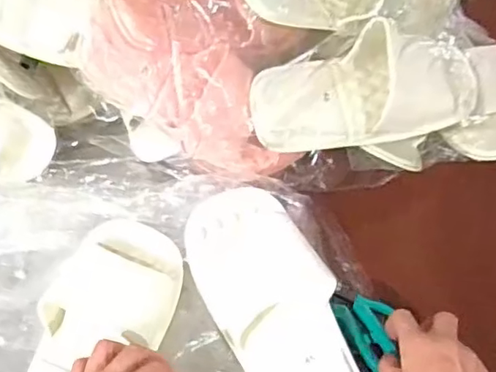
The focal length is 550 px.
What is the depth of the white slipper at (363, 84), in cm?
58.2
